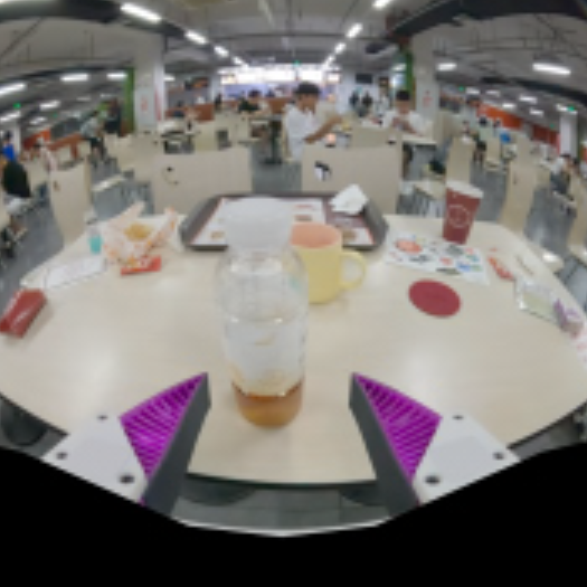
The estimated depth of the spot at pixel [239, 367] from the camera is 8 in.
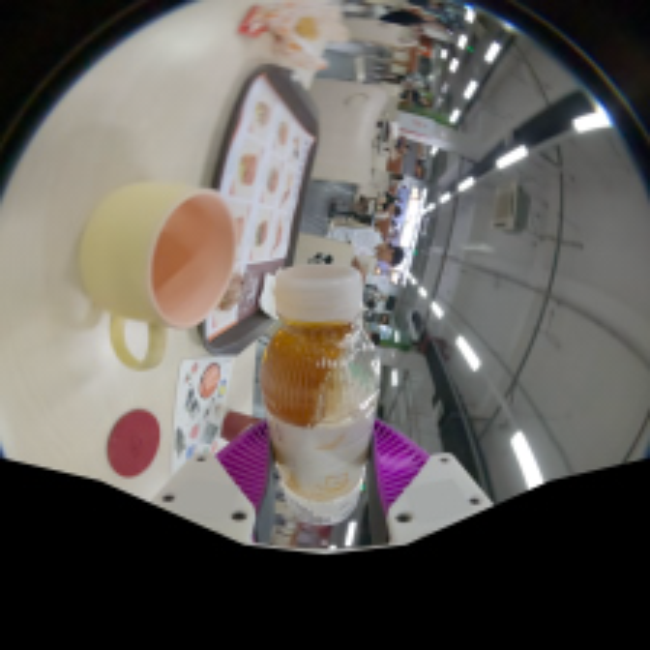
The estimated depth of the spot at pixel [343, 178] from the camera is 24 in.
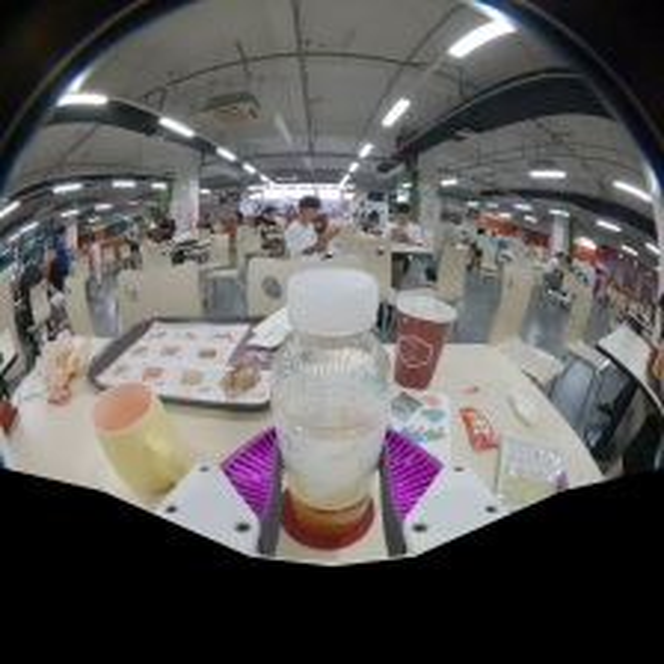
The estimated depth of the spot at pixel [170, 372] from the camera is 15 in.
